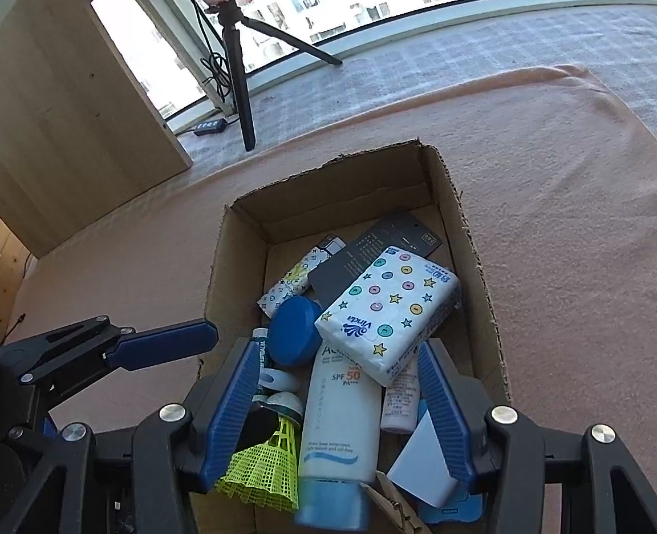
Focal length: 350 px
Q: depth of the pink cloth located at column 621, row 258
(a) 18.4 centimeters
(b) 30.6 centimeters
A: a
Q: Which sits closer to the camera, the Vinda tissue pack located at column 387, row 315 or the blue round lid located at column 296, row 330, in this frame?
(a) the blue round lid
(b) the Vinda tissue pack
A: b
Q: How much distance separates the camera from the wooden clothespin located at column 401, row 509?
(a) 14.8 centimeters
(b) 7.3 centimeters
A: a
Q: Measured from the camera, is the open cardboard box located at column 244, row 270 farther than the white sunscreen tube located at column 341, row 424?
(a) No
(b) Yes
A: b
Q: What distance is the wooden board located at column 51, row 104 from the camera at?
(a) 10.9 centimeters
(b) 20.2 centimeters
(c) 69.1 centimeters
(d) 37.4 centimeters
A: d
